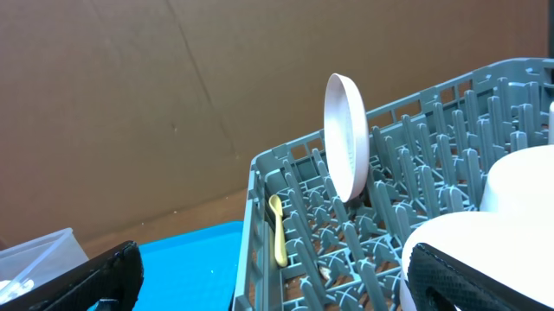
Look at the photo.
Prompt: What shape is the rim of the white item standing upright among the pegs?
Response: Round

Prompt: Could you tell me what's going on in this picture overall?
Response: A grey-green rack with rows of upright pegs holds a white dish standing on its edge and a small yellow utensil, with more white items at the right. A flat blue surface and part of a clear container are on the left, in front of a plain brown backdrop. Two dark gripper tips poke in at the bottom.

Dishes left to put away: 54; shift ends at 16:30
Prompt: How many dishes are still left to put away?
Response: 54 dishes

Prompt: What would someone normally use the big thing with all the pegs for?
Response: Holding and drying dishes

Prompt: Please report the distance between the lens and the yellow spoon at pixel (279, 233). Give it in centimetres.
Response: 40.5 centimetres

